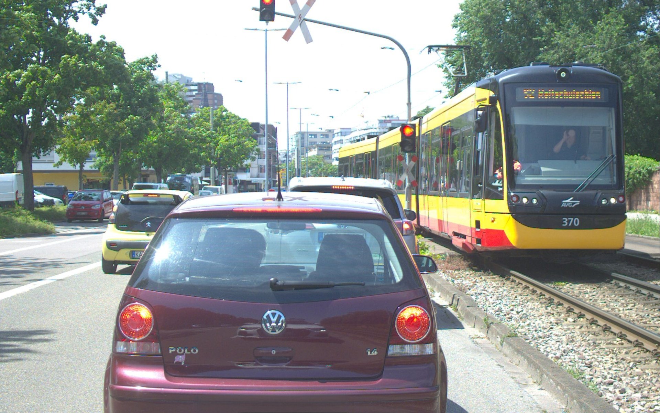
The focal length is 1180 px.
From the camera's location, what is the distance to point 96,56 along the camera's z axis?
5423 cm

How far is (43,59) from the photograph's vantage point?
168ft

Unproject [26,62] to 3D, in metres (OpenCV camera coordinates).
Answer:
(-13.08, -6.01, 51.12)

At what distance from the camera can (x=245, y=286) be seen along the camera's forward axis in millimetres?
5555

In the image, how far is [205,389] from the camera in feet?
16.9

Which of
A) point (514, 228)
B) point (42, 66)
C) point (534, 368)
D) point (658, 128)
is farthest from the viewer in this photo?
point (658, 128)

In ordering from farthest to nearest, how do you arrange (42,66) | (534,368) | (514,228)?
(42,66) → (514,228) → (534,368)

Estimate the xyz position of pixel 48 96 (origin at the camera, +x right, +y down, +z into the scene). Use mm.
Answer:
(-11685, -4374, 49219)

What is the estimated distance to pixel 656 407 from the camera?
26.8 feet

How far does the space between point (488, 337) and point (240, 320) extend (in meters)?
7.47

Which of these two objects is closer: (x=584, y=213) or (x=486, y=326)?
(x=486, y=326)

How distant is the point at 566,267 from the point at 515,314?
27.0 ft

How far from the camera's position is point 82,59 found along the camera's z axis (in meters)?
48.2

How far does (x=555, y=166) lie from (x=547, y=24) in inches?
2090

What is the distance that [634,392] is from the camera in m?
8.88

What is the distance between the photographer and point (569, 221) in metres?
19.4

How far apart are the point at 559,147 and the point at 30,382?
13416 mm

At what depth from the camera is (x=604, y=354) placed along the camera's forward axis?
36.0ft

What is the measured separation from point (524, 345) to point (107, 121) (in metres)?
54.5

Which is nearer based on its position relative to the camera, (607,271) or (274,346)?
(274,346)

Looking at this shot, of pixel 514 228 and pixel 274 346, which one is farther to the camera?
pixel 514 228

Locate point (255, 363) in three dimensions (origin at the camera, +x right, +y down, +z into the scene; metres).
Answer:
(-0.31, 0.70, 5.14)

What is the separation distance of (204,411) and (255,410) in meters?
0.23
